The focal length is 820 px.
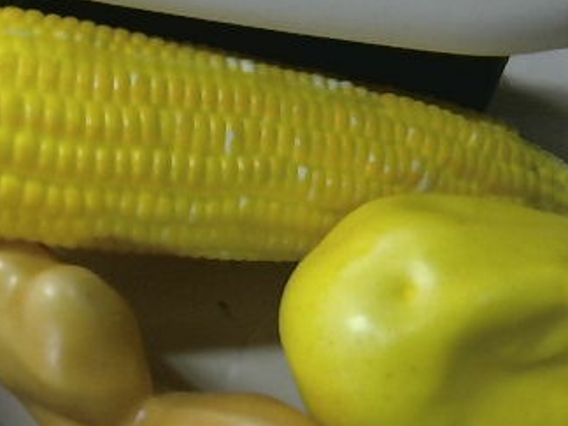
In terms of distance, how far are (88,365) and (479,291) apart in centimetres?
8.1

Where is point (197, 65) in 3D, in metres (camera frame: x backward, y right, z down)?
(-0.181, -0.019, -0.032)

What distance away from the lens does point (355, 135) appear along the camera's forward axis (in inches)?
7.41

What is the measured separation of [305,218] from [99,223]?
0.046 meters

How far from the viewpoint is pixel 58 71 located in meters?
0.171

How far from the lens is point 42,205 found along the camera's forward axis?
171mm

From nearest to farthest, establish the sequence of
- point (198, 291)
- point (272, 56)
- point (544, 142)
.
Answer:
point (272, 56) < point (198, 291) < point (544, 142)

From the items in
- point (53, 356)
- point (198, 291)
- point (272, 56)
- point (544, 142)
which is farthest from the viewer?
point (544, 142)

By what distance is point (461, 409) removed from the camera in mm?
173

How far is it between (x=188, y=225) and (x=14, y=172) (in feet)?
0.127

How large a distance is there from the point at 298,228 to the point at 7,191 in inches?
2.55

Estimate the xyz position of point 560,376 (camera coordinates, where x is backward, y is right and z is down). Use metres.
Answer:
(-0.175, 0.058, 0.035)

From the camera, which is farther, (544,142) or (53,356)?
(544,142)

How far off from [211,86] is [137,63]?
0.017m

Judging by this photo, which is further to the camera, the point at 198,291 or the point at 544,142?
the point at 544,142

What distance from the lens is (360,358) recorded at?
6.60 inches

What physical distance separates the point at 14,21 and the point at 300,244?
0.080 metres

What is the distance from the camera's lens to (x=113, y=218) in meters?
0.175

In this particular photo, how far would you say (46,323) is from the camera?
166 millimetres

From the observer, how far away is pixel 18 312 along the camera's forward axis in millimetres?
169

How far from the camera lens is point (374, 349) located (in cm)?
16.7

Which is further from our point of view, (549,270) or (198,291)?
(198,291)

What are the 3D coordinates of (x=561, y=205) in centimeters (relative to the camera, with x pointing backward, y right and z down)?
(-21.4, 7.0, -0.1)
